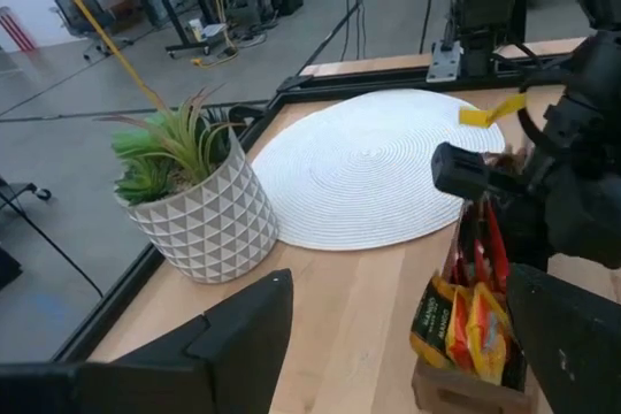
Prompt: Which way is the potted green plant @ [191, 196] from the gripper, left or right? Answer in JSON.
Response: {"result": "left"}

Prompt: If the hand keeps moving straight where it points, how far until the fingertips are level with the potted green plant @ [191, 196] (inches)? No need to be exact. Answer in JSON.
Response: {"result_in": 9}

